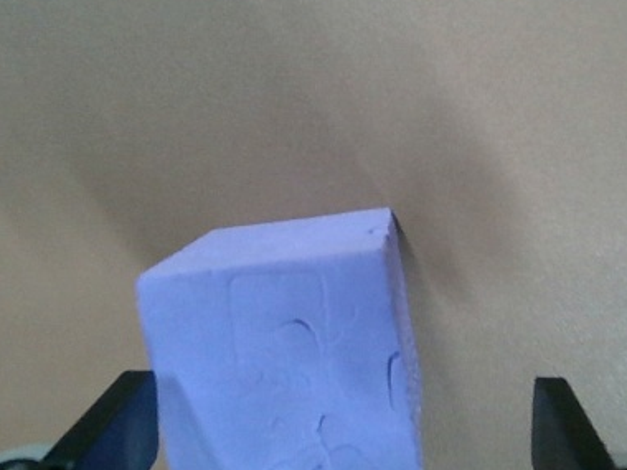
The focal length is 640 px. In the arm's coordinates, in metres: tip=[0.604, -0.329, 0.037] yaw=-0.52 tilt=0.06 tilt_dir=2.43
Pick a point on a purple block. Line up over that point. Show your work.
Purple block: pixel (286, 365)
Where the gripper would land: (346, 408)
Offset right in the image ≈ -0.008 m
Offset up in the image ≈ 0.022 m
Image right, in the arm's axes = (cos(yaw), sin(yaw)) = (cos(-0.52), sin(-0.52)) = (0.868, -0.497)
Image up, in the arm's axes = (-sin(yaw), cos(yaw)) = (0.497, 0.868)
Move = offset right · image right + offset up · image up = -0.008 · (0.868, -0.497) + 0.022 · (0.497, 0.868) = (0.004, 0.023) m
Goal = tip + move = (0.604, -0.329) + (0.004, 0.023) = (0.608, -0.306) m
Distance to move = √(0.004² + 0.023²) = 0.023 m
Lined up before moving (within 0.02 m)? 0.023 ≥ 0.02, so no
